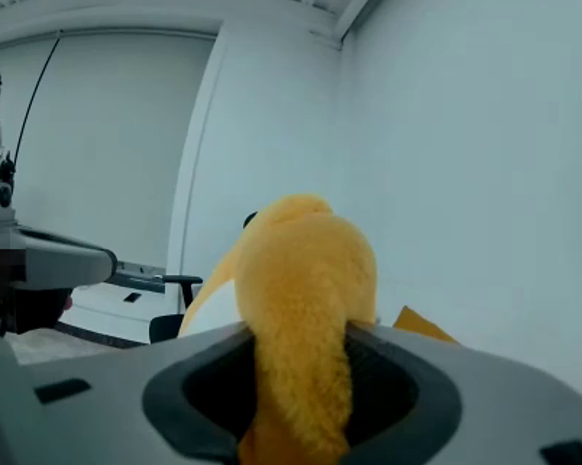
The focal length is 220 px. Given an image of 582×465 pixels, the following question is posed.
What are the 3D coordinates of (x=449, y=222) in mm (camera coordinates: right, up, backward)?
(488, 25, -579)

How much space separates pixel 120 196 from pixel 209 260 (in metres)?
0.82

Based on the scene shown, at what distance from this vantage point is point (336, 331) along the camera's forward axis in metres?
0.10

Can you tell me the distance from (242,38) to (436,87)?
4.745 ft

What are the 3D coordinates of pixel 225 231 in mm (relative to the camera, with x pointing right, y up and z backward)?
(-423, 7, -1380)

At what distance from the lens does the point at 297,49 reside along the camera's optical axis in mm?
1365

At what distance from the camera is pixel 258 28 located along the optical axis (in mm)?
1281

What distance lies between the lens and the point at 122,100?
1272 millimetres

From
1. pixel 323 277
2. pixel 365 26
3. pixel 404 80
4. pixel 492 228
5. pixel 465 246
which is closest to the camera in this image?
pixel 323 277

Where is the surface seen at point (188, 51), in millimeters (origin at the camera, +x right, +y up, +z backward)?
(-844, 1429, -1339)

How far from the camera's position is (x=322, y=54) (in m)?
1.41

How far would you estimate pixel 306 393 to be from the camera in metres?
0.09

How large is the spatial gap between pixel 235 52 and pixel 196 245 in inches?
54.96

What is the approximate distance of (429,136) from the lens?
0.67m

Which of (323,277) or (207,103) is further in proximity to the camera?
(207,103)

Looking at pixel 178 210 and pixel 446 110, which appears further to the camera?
pixel 178 210

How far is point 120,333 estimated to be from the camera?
125.7 cm

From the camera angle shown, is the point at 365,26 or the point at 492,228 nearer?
the point at 492,228

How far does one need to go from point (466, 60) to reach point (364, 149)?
0.68 m

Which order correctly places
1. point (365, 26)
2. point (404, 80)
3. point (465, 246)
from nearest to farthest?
point (465, 246) < point (404, 80) < point (365, 26)

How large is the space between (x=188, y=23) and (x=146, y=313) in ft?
7.21

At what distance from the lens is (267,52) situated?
4.337 feet

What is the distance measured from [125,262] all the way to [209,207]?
0.88m
